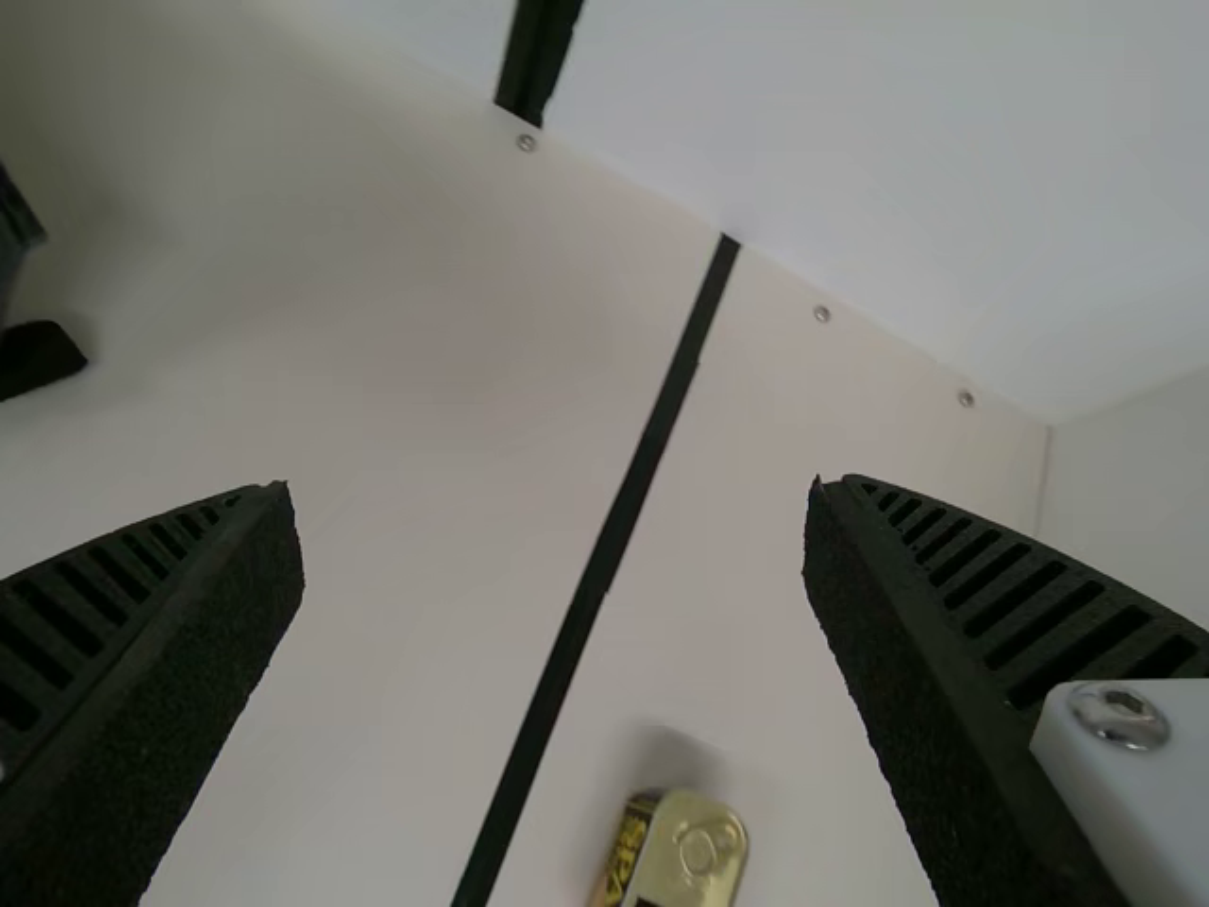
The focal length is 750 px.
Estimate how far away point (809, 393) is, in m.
0.546
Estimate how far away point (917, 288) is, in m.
0.545
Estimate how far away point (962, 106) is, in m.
0.421
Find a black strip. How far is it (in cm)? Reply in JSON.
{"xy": [526, 74], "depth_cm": 51.0}
